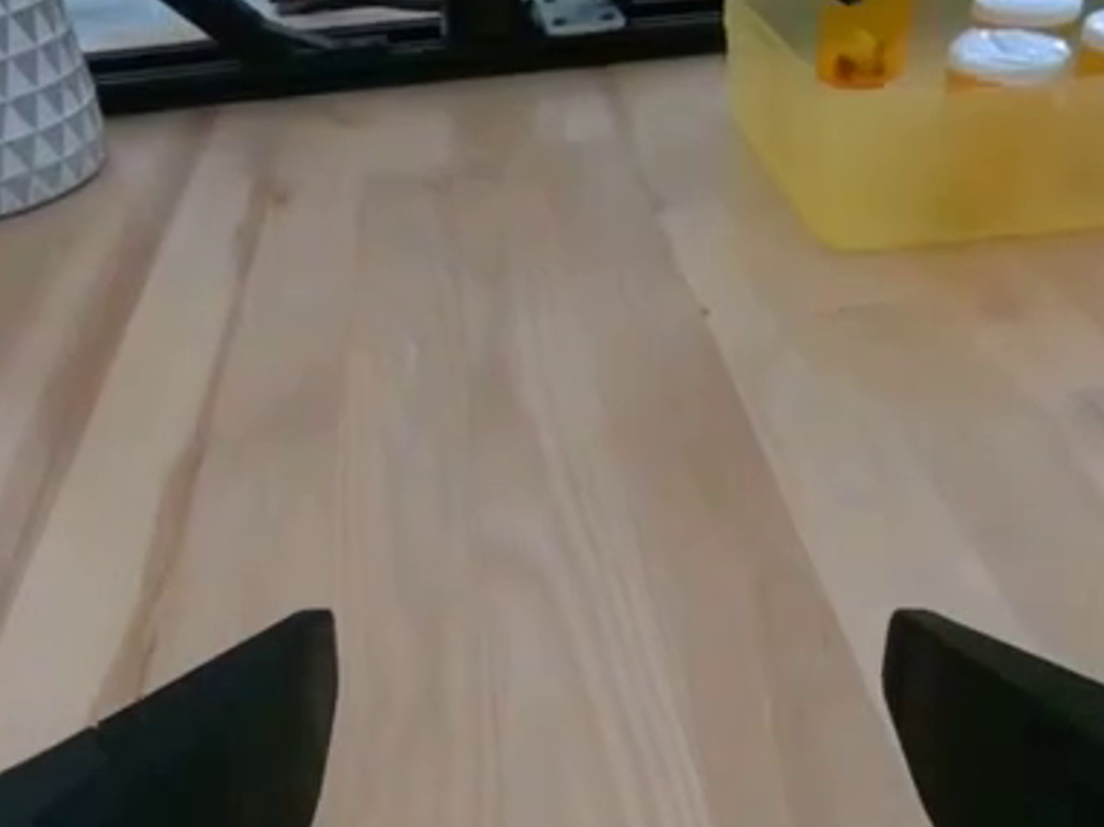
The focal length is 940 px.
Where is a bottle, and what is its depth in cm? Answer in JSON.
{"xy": [865, 30], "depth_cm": 40.6}
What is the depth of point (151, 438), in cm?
33.4
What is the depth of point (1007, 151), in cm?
36.9
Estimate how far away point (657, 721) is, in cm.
23.2
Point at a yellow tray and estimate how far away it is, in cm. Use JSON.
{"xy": [908, 163], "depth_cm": 37.0}
